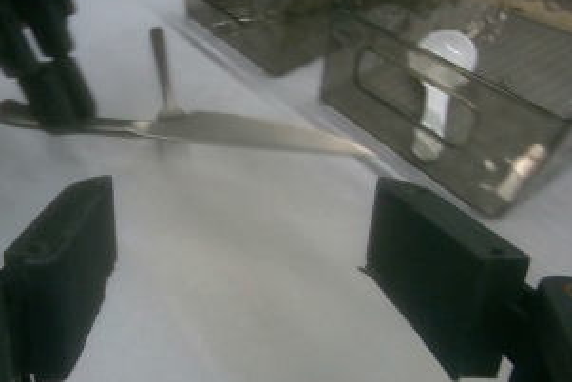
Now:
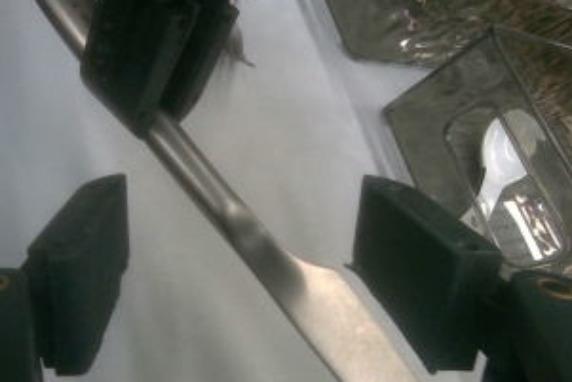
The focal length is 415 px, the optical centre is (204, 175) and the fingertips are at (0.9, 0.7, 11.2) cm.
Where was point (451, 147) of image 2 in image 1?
[371, 93]
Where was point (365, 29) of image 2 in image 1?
[272, 51]
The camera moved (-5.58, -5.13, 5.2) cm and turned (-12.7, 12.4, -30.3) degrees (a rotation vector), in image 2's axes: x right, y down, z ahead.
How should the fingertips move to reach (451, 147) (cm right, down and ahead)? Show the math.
Same point in image 1: (371, 93)
Lens distortion: small
With the camera's turn undone = (371, 93) rotated by (12.7, -12.4, 30.3) degrees = (323, 78)
Disparity in x = 323 − 451 = -128 px
Pixels from centre = 323 − 204 = 119 px
Depth = (focal length × move right − pixels from centre × move ahead) ÷ disparity = (415 × (-5.58) − 119 × 5.2) ÷ (-128) = (-2315.7 − 618.8) ÷ (-128) = -2934.5 ÷ (-128) = 22.9 cm
Right of the camera = (x − centre x) × depth ÷ focal length = (451 − 204) × 22.9 ÷ 415 = 13.6 cm
Down from the camera = (y − centre y) × depth ÷ focal length = (147 − 175) × 22.9 ÷ 415 = -1.5 cm
From the fingertips = (right, down, depth) − fingertips = (13.6, -1.5, 22.9) − (0.9, 0.7, 11.2) = (12.7, -2.2, 11.7) cm
Is that point where the fingertips would close? no
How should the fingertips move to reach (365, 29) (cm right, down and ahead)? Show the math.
Same point in image 1: (272, 51)
Lens distortion: small
With the camera's turn undone = (272, 51) rotated by (12.7, -12.4, 30.3) degrees = (268, -16)
Disparity in x = 268 − 365 = -97 px
Pixels from centre = 268 − 204 = 64 px
Depth = (focal length × move right − pixels from centre × move ahead) ÷ disparity = (415 × (-5.58) − 64 × 5.2) ÷ (-97) = (-2315.7 − 332.8) ÷ (-97) = -2648.5 ÷ (-97) = 27.3 cm
Right of the camera = (x − centre x) × depth ÷ focal length = (365 − 204) × 27.3 ÷ 415 = 10.6 cm
Down from the camera = (y − centre y) × depth ÷ focal length = (29 − 175) × 27.3 ÷ 415 = -9.6 cm
From the fingertips = (right, down, depth) − fingertips = (10.6, -9.6, 27.3) − (0.9, 0.7, 11.2) = (9.7, -10.3, 16.1) cm
Is that point where the fingertips would close? no
